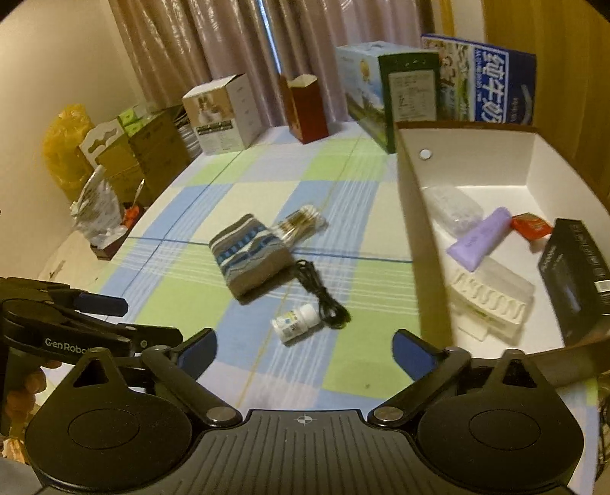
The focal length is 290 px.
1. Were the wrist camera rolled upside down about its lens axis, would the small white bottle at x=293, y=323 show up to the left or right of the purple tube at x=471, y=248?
right
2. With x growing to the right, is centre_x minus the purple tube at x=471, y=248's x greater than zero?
no
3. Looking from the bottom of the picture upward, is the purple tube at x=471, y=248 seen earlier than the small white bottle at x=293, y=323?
no
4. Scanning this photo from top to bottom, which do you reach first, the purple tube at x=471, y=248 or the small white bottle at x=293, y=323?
the purple tube
